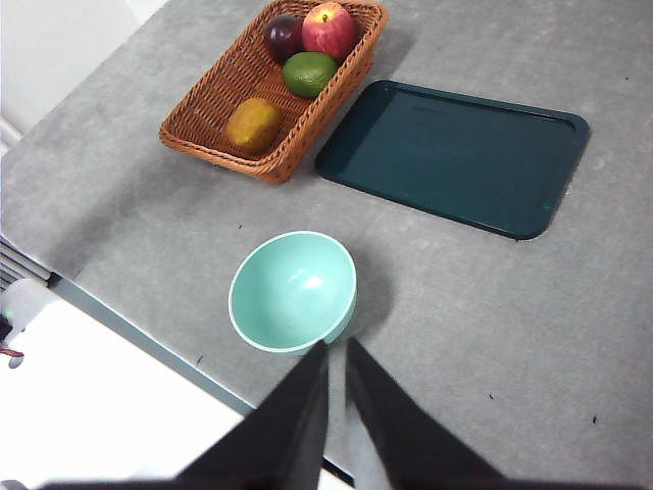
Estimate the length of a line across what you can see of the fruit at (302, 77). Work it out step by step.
Real span ~ 5.9 cm
Edges: (291, 92), (321, 53)
Span in the image = sqrt((321 - 291)**2 + (92 - 53)**2) = 49 px
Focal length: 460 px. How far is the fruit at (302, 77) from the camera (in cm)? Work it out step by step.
Depth = focal length * real span / span in the image = 460 * 5.9 / 49 = 55.4 cm
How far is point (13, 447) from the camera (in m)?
0.46
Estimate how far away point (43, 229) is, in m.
0.62
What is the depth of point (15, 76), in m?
1.24
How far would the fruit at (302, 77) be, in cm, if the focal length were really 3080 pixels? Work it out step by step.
Depth = focal length * real span / span in the image = 3080 * 5.9 / 49 = 370.9 cm
